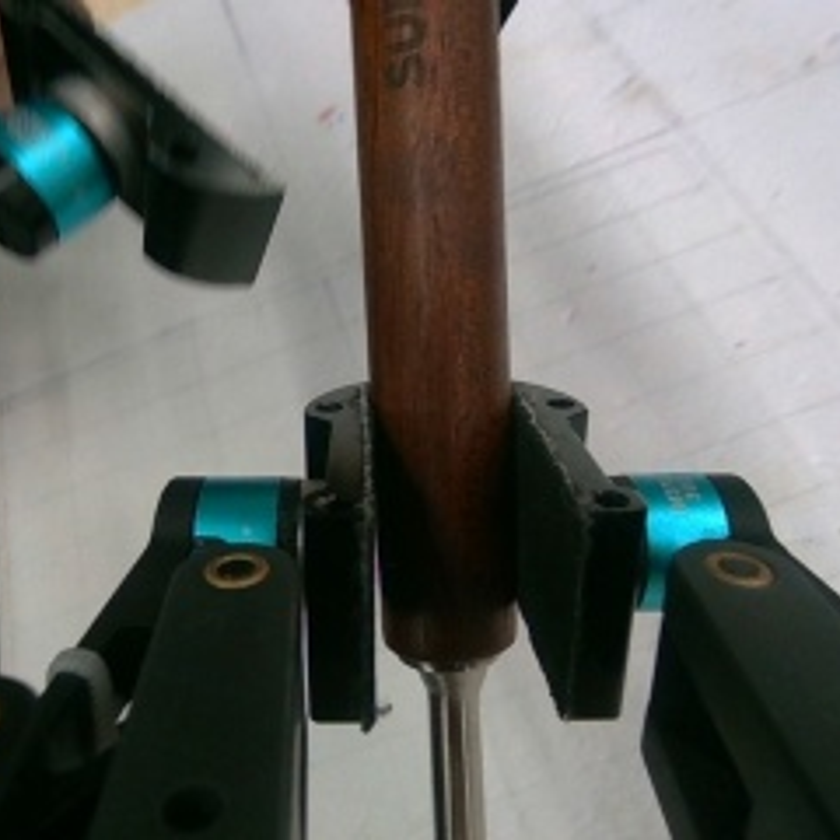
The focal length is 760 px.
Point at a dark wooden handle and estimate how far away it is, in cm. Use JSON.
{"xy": [460, 449], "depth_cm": 8.4}
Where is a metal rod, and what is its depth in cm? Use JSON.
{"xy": [456, 684], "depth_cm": 8.9}
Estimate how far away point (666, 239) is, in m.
0.225
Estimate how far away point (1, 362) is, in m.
0.266
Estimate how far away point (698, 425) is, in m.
0.196
